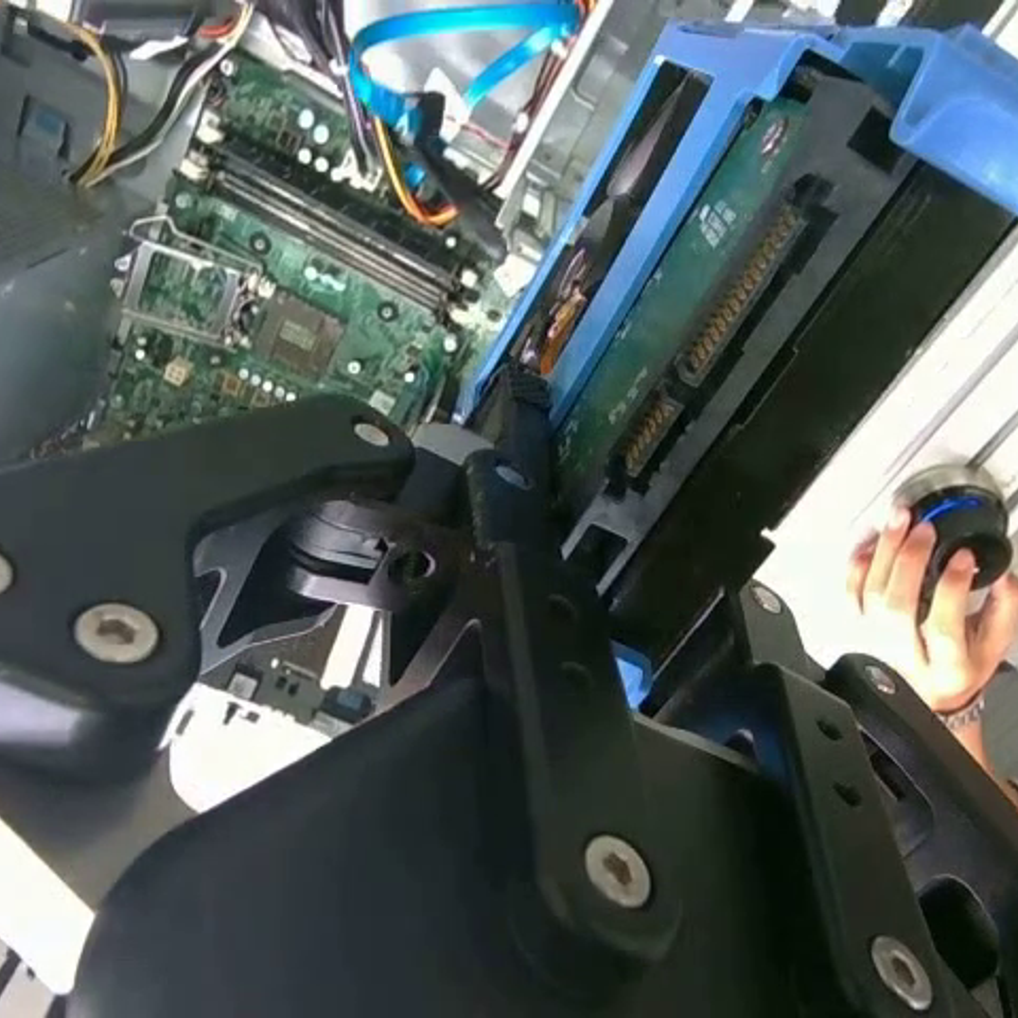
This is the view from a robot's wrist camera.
- A guess about which side of the small square chip at 297,334 the blue bracket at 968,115 is on turned out correct. Which side was guessed, left or right?
(A) right (B) left
- (A)
- If the picture were gradually cropped from its right side, which of the blue bracket or the small square chip at 297,334 would survive longer?
(A) the blue bracket (B) the small square chip
- (B)
- In a depth map where nearer surfaces are rendered brighter, which of the small square chip at 297,334 or the blue bracket would appear brighter?
(A) the blue bracket (B) the small square chip
- (A)
- If the camera moved only as far as the blue bracket is away, would it still fall short of the small square chip at 297,334?
(A) yes (B) no
- (A)
